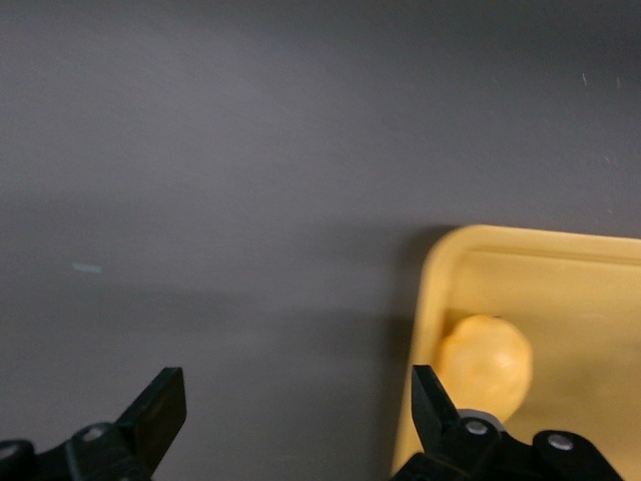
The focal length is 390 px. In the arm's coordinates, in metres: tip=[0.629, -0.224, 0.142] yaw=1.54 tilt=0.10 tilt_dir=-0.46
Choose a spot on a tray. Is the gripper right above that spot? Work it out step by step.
Tray: pixel (471, 261)
Where the gripper would land: (317, 292)
Error right in the picture ≈ 0.113 m
Error up in the picture ≈ 0.025 m
Picture right, in the arm's axes = (cos(yaw), sin(yaw)) = (cos(1.54), sin(1.54)) = (0.031, 1.000)
Picture up, in the arm's axes = (-sin(yaw), cos(yaw)) = (-1.000, 0.031)
Move = error right × picture right + error up × picture up = 0.113 × (0.031, 1.000) + 0.025 × (-1.000, 0.031) = (-0.021, 0.114) m
Target = tip + move = (0.629, -0.224) + (-0.021, 0.114) = (0.608, -0.110) m
Length of the move = √((-0.021)² + 0.114²) = 0.116 m
Lined up (within 0.02 m)? 0.116 ≥ 0.02, so no
